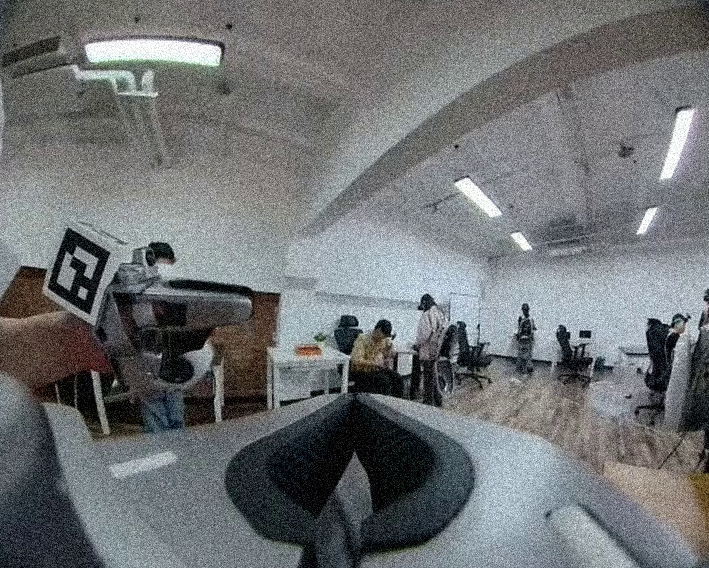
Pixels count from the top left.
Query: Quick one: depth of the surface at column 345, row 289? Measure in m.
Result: 3.14 m
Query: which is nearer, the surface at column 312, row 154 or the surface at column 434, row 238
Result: the surface at column 312, row 154
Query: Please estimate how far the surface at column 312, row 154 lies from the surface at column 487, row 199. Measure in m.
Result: 2.46 m
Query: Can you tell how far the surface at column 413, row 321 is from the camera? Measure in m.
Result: 3.89 m
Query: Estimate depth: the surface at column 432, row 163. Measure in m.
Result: 2.69 m
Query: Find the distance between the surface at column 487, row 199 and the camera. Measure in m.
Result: 2.49 m
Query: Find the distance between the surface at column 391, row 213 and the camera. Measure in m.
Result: 3.67 m
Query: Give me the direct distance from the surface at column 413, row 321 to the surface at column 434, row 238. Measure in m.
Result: 1.91 m
